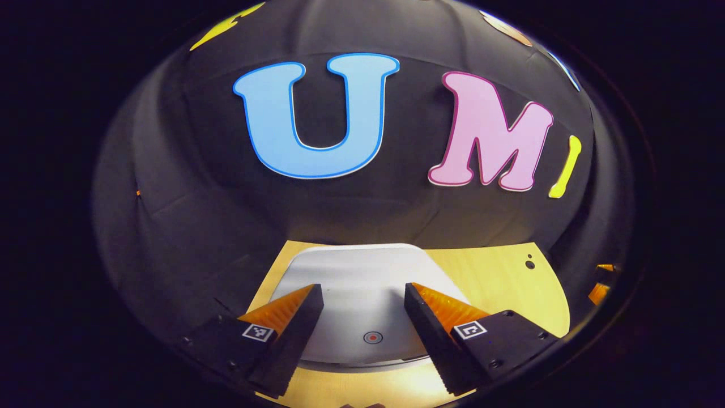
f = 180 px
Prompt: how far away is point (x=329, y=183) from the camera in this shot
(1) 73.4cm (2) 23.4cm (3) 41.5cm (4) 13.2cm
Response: (3)

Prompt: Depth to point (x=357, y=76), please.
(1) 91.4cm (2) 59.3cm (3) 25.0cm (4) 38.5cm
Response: (3)

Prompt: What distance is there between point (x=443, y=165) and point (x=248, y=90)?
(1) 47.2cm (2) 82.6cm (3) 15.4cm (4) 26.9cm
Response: (1)

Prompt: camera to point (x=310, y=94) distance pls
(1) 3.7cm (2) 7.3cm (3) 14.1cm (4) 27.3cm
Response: (4)

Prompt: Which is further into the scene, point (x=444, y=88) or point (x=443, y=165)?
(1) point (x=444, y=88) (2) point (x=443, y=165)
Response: (2)

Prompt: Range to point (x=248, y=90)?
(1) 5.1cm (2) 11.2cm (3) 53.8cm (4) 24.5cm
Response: (4)

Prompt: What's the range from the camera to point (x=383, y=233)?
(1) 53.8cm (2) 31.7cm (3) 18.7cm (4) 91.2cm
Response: (1)

